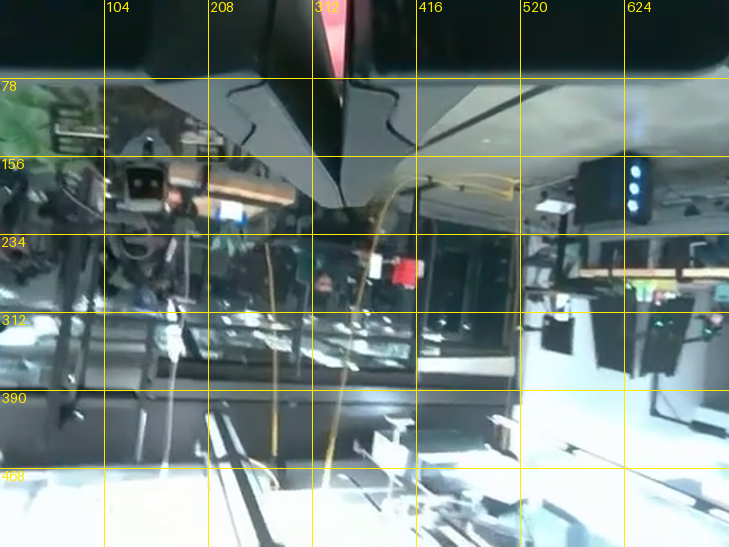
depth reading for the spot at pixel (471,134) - 3.40 m.
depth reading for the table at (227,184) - 1.93 m.
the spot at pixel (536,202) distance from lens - 4.56 m.
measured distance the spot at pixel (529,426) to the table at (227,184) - 4.61 m.
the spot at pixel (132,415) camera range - 4.41 m.
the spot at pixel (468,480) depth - 4.63 m.
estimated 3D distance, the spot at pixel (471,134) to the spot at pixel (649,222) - 1.46 m.
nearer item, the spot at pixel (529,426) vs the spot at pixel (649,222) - The spot at pixel (649,222).
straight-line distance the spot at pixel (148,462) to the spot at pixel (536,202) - 4.26 m.
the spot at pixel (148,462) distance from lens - 4.46 m.
